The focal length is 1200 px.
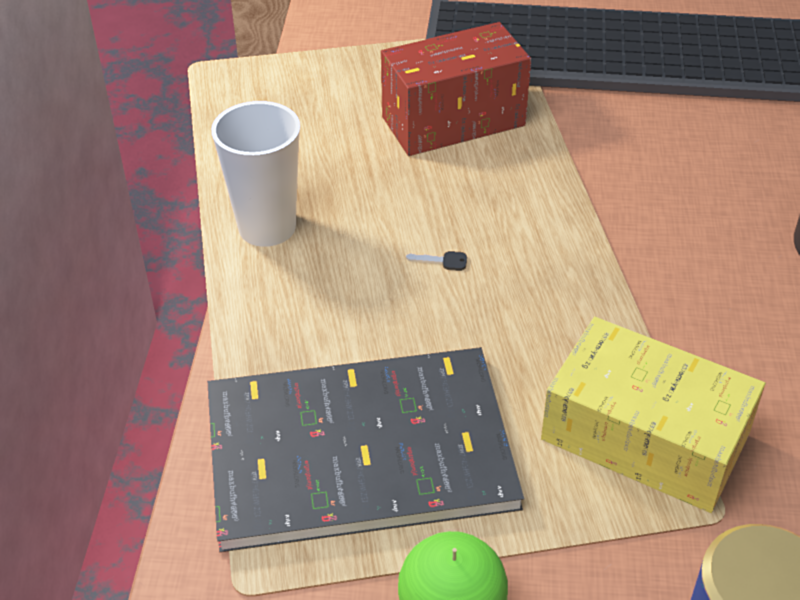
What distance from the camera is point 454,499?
0.81 m

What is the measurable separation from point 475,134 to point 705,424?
0.41 meters

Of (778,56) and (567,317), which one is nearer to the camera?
(567,317)

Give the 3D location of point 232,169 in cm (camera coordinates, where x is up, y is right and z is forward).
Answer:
(10.4, -13.3, 94.9)

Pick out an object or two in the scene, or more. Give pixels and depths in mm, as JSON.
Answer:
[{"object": "box", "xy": [651, 412], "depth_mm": 809}, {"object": "key", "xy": [446, 261], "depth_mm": 993}]

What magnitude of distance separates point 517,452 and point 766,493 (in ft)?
0.57

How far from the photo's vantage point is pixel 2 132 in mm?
1345

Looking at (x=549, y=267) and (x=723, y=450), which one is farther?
(x=549, y=267)

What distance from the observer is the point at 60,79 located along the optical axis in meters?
1.52

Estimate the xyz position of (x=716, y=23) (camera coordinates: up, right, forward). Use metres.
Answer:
(0.283, 0.324, 1.225)

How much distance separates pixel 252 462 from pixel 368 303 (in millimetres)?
187

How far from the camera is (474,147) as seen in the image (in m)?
1.11

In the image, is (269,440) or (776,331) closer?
(269,440)

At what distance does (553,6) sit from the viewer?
1249 mm

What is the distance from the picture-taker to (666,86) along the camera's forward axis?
1.15m

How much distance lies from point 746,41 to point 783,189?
20.7 centimetres

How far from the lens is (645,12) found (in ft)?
4.05

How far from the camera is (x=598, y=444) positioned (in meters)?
0.83
